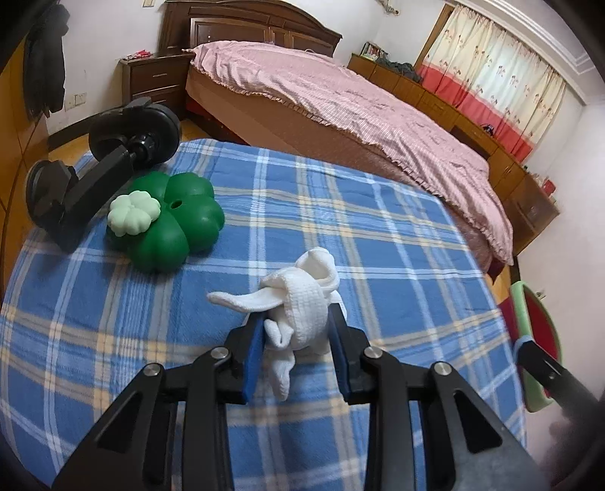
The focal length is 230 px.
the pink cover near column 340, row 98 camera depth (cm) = 84
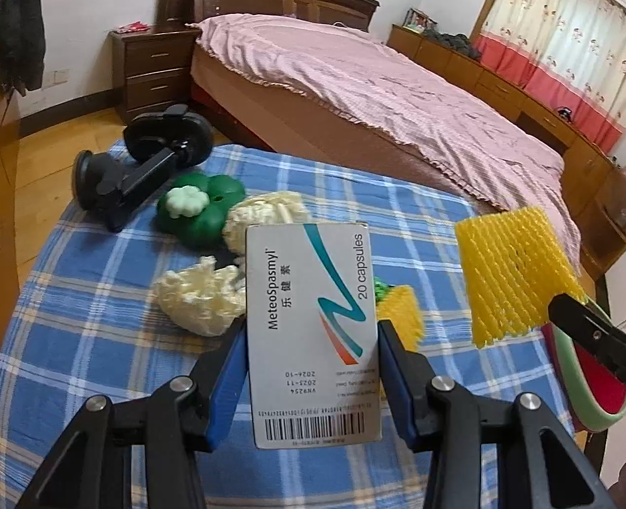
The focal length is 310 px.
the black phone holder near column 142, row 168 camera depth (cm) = 25
